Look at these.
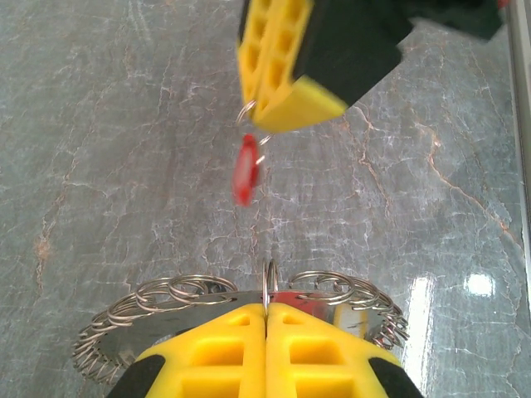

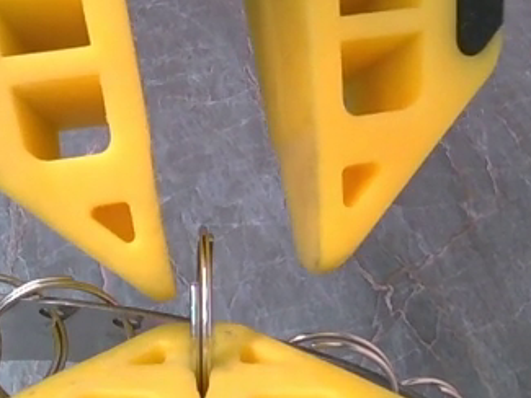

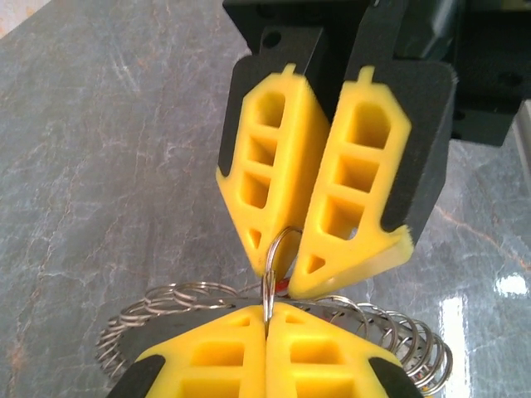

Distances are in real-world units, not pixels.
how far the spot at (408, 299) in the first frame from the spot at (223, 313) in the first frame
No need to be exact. Approximately 0.19 meters
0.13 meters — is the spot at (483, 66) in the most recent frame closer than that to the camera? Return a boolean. True
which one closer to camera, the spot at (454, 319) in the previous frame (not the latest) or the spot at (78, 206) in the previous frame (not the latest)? The spot at (78, 206) in the previous frame (not the latest)
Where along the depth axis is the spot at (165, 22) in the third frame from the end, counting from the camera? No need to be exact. Approximately 0.41 meters
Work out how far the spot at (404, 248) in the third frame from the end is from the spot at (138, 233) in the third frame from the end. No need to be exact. Approximately 0.21 meters
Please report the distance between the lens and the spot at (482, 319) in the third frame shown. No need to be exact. Approximately 0.22 meters
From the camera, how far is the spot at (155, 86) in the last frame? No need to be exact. Approximately 0.40 meters
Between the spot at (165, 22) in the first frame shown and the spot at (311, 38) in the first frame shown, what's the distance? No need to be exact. Approximately 0.37 meters
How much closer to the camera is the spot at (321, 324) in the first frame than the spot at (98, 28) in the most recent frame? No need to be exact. 0.43 meters
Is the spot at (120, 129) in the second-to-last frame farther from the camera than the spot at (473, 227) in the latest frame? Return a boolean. False
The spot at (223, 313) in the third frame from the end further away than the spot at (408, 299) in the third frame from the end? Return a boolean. False
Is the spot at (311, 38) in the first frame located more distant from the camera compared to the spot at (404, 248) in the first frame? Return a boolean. False
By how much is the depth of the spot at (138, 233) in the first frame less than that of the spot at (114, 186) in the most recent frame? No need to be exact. 0.06 meters
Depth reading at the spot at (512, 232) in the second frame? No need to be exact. Approximately 0.33 meters
